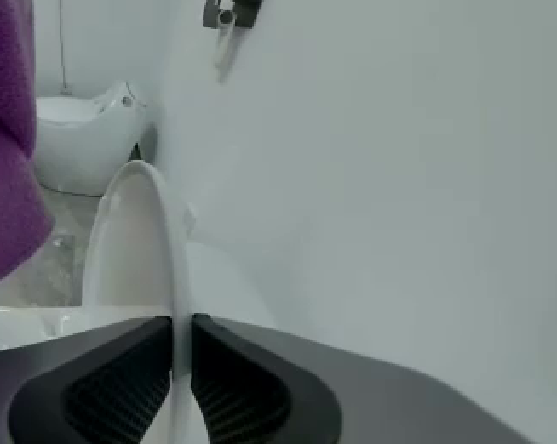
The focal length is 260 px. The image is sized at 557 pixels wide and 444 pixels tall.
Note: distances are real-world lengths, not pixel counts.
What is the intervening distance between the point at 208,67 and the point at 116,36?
956 millimetres

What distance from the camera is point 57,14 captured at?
0.810 metres

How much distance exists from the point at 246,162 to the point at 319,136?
22.7cm

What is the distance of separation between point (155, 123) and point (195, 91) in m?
0.557

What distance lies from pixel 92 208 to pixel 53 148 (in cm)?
36.8

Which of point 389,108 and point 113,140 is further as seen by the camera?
point 113,140

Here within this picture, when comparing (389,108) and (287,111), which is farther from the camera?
(287,111)

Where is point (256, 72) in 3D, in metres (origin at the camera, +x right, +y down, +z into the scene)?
(-0.036, -0.377, 0.596)

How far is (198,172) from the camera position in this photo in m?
0.840

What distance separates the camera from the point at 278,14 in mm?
522

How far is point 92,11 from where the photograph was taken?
0.920m

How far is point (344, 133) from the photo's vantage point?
0.428 metres

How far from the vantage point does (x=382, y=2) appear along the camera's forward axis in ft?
1.128

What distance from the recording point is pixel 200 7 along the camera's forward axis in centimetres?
83.7

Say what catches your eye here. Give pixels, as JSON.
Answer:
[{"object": "raised toilet lid", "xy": [128, 249]}]

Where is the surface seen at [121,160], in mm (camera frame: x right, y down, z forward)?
(-754, -299, 1069)

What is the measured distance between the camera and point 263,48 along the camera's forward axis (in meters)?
0.571

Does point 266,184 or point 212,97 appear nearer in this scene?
point 266,184
